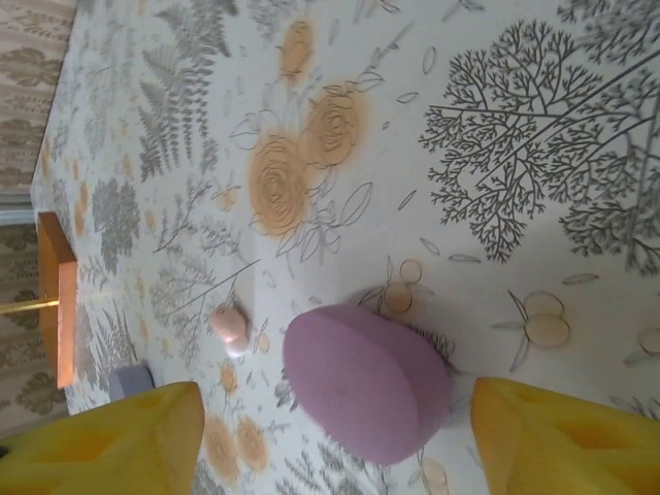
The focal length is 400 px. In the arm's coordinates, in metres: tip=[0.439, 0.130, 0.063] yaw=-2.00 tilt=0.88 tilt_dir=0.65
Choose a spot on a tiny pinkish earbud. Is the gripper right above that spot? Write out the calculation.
Tiny pinkish earbud: pixel (225, 320)
Spot straight below the gripper: (404, 371)
Offset right in the picture ≈ -0.119 m
Offset up in the picture ≈ -0.007 m (measured parallel to the ground, though from here the point appears above the landing spot)
Picture right, in the arm's axes = (cos(yaw), sin(yaw)) = (cos(-2.00), sin(-2.00)) = (-0.416, -0.909)
Picture up, in the arm's axes = (-sin(yaw), cos(yaw)) = (0.909, -0.416)
Move = offset right * picture right + offset up * picture up = -0.119 * (-0.416, -0.909) + (-0.007) * (0.909, -0.416) = (0.043, 0.111) m
Goal = tip + move = (0.439, 0.130) + (0.043, 0.111) = (0.482, 0.241) m
Length of the move = sqrt(0.043^2 + 0.111^2) = 0.119 m
Lined up (within 0.02 m)? 0.119 >= 0.02, so no
